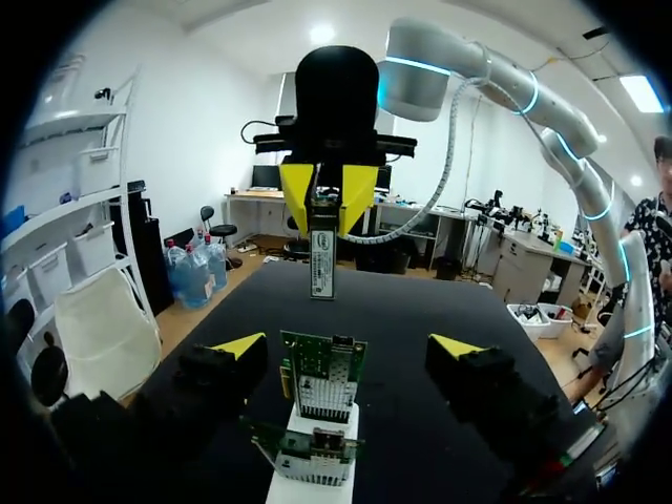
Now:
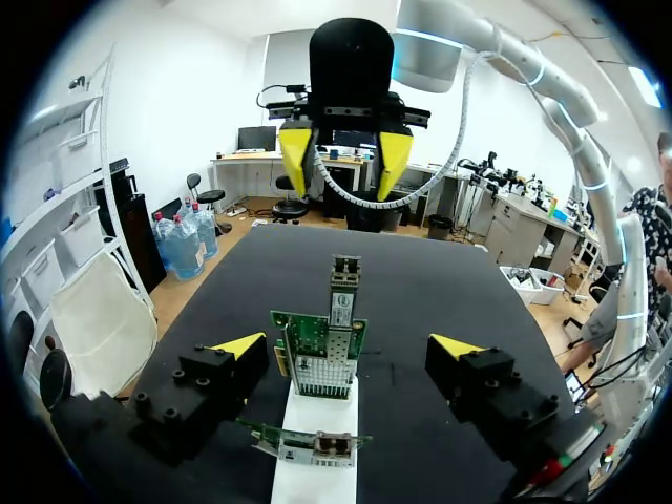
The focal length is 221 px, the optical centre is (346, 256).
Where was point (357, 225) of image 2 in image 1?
[366, 267]
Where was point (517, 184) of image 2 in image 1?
[523, 220]
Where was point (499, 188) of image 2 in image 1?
[505, 226]
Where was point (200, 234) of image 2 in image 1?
[210, 266]
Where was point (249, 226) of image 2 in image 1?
[260, 262]
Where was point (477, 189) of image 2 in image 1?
[484, 229]
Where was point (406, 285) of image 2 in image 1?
[411, 320]
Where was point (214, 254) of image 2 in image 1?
[223, 287]
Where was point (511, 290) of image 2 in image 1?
[516, 322]
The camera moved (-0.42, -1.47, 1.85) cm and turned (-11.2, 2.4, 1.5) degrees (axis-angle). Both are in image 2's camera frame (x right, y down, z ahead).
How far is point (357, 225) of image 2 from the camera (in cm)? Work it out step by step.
In image 1: (366, 267)
Lens distortion: small
Without the rotation = (366, 267) rotated by (11.2, -2.4, -1.5) degrees = (357, 223)
Disparity in y = 223 - 225 = -2 px, too small to triangulate
Estimated depth ≈ 226.0 cm
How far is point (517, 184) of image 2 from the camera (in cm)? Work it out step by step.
In image 1: (523, 220)
Lens distortion: too large to triangulate
Estimated depth ≈ 152.5 cm
